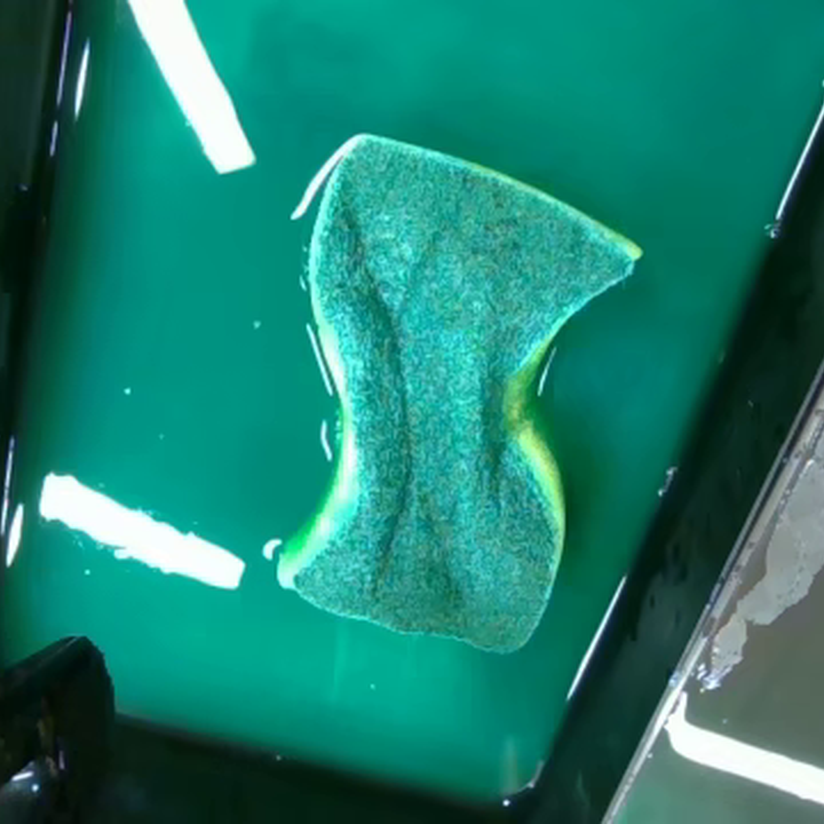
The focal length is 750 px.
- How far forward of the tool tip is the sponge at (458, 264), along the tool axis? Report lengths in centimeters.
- 8.4 centimeters
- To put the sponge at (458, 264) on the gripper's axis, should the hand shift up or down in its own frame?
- up
